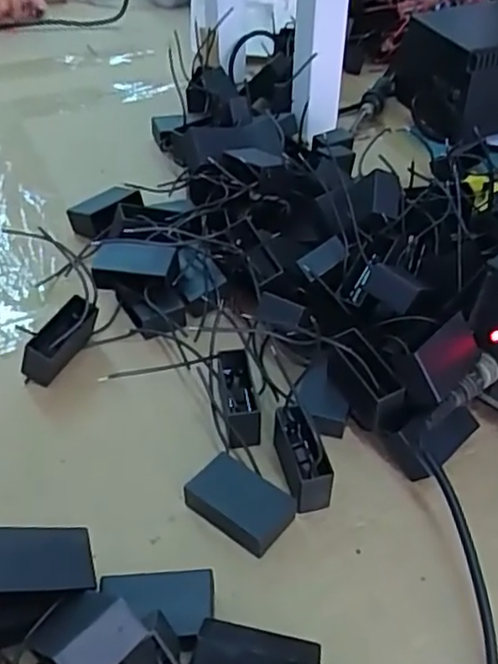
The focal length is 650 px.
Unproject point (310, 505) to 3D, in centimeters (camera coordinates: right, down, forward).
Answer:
(3.1, 8.8, 32.3)

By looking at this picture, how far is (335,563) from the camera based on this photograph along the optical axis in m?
0.303

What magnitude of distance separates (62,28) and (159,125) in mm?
303

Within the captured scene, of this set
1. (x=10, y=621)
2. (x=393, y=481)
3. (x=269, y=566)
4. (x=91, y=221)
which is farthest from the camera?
(x=91, y=221)

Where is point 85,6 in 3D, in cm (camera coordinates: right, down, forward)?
(-20.2, -40.3, 85.7)

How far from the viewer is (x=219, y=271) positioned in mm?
425

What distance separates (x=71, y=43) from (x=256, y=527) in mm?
670

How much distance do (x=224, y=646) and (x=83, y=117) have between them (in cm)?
51.6

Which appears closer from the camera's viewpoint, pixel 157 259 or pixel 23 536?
pixel 23 536

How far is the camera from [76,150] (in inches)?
24.55

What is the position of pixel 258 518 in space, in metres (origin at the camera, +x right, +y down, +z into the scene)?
(0.005, 0.090, 0.308)

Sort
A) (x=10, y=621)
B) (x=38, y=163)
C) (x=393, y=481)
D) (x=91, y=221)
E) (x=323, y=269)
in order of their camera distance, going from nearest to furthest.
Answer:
(x=10, y=621) < (x=393, y=481) < (x=323, y=269) < (x=91, y=221) < (x=38, y=163)

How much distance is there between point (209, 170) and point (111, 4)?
0.490m

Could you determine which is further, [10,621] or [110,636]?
[10,621]

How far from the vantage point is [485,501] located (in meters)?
0.326

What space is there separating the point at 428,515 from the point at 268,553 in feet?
0.277

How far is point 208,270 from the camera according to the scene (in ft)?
1.406

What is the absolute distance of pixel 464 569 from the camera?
29.6 centimetres

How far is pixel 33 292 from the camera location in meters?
0.444

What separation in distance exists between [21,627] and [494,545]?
218mm

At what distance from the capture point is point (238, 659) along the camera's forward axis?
0.240 metres

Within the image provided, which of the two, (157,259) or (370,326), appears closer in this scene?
(370,326)

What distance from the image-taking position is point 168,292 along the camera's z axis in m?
0.413
